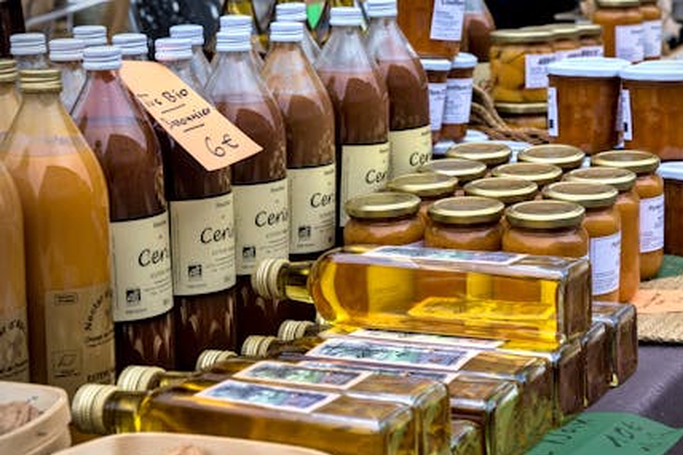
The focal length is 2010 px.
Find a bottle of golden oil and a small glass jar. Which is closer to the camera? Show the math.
Bottle of golden oil: at (428, 297), depth ≈ 167.2 cm
Small glass jar: at (645, 203), depth ≈ 207.1 cm
Depths: 167.2 < 207.1
Closer: bottle of golden oil
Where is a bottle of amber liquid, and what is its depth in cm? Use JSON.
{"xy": [192, 240], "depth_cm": 165.5}
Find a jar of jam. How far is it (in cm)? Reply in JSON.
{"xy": [626, 221], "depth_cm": 199.0}
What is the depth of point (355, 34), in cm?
187.8
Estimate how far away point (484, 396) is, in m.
1.512
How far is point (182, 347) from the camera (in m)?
1.679
